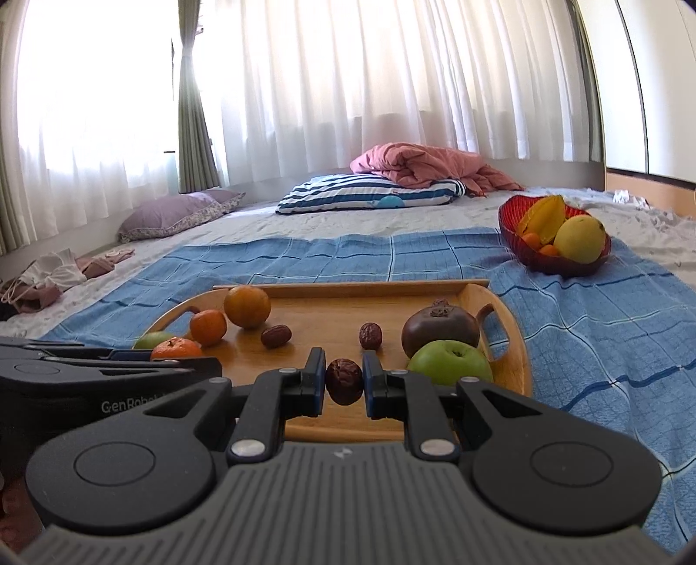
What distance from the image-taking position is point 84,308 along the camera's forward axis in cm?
49.6

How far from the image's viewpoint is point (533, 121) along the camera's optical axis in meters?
1.37

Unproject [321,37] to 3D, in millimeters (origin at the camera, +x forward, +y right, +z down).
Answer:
(1401, -123, -1289)

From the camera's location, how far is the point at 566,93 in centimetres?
124.9

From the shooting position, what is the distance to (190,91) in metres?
1.45

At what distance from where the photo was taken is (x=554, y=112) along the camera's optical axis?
1318 millimetres

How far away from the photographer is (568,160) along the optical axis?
138.5 centimetres

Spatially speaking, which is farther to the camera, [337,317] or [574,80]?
[574,80]

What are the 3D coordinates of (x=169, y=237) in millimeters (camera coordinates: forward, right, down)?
(1183, -714, -159)

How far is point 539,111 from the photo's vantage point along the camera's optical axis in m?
1.34

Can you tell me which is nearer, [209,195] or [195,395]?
[195,395]

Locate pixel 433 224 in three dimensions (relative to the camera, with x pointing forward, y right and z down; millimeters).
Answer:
(831, 236, -139)

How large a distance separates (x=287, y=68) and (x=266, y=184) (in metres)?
0.68

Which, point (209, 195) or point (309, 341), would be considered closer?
point (309, 341)

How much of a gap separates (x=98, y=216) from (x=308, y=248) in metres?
1.08

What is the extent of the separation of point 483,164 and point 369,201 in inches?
26.55

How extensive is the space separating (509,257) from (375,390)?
1.595 feet

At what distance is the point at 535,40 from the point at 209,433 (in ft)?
6.71

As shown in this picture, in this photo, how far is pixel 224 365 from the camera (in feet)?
0.96

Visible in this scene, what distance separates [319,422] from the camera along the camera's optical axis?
0.21 metres

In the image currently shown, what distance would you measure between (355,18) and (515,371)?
184.1 cm

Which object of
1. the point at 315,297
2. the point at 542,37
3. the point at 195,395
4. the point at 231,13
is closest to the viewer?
the point at 195,395

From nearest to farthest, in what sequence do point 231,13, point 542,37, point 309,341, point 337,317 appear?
point 309,341 < point 337,317 < point 542,37 < point 231,13
